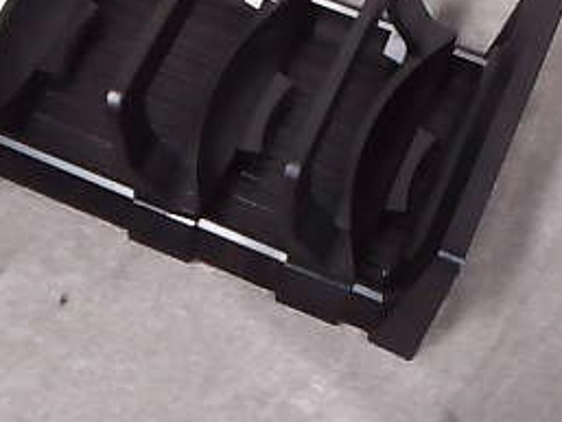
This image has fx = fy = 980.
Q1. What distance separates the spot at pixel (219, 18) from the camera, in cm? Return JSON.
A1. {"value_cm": 37.4}

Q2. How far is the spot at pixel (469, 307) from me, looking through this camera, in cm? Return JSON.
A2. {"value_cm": 34.1}

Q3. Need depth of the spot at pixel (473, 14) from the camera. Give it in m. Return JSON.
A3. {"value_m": 0.395}

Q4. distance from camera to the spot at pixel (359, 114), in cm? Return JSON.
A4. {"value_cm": 35.7}

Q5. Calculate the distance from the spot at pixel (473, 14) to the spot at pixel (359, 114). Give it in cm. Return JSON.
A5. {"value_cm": 7.5}

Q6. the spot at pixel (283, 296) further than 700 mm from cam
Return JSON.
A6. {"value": false}

